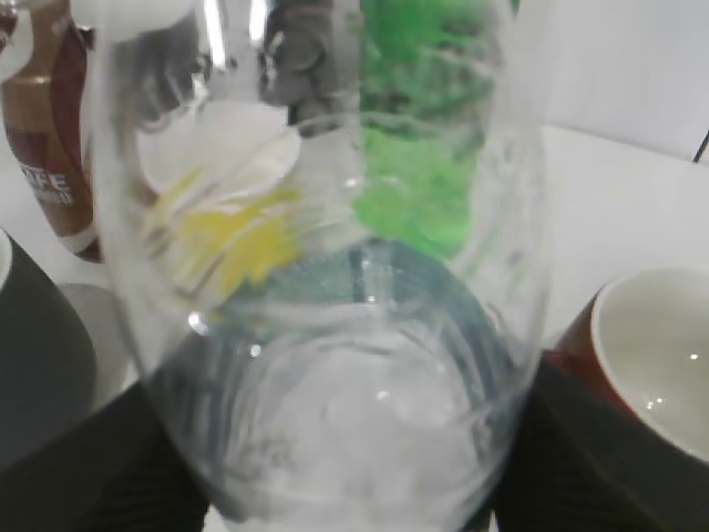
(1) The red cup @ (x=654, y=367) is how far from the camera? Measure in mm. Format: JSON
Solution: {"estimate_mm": 220}
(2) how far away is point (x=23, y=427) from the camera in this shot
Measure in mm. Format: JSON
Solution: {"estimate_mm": 196}
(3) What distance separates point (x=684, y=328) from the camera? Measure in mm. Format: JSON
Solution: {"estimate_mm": 204}
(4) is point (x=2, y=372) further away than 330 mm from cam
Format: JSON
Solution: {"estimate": false}
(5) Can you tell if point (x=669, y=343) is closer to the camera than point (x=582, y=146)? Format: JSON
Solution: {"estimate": true}
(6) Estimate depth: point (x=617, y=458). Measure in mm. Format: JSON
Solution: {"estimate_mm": 69}
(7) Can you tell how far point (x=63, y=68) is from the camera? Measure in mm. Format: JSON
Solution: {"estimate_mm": 247}
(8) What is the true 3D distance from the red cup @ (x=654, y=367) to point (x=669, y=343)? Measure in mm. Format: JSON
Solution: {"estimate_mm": 15}
